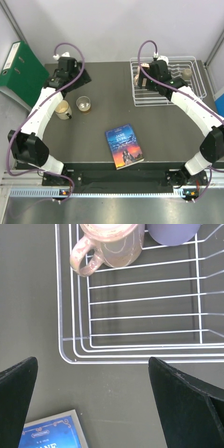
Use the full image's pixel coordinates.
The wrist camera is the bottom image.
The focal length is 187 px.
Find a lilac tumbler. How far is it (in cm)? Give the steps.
Pixel: (173, 229)
Edge pixels: (149, 233), (196, 233)
Apparent span = 196 - 149 = 47 px
Physical span: about 7.4 cm
Depth = focal length * physical span / apparent span = 187 * 7.4 / 47 = 29.4 cm
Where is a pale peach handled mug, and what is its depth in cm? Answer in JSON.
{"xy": [111, 241], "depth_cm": 22.9}
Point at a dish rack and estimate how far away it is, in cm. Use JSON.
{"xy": [73, 355], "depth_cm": 37.1}
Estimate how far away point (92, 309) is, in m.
0.364
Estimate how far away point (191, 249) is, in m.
0.328
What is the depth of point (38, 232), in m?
0.387
